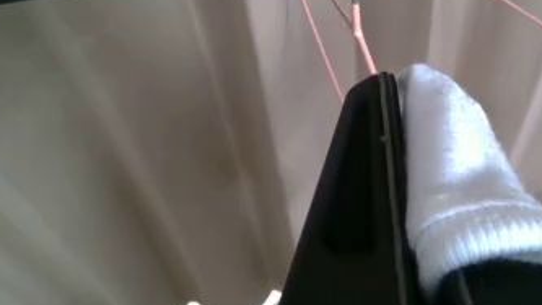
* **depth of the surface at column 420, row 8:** 0.61 m
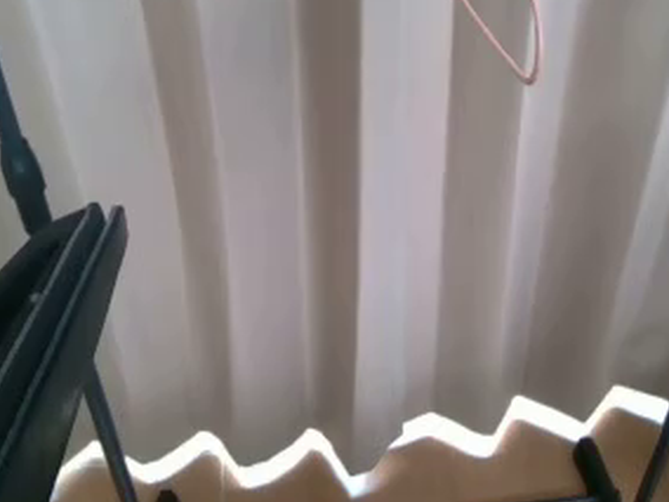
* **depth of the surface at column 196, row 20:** 0.86 m
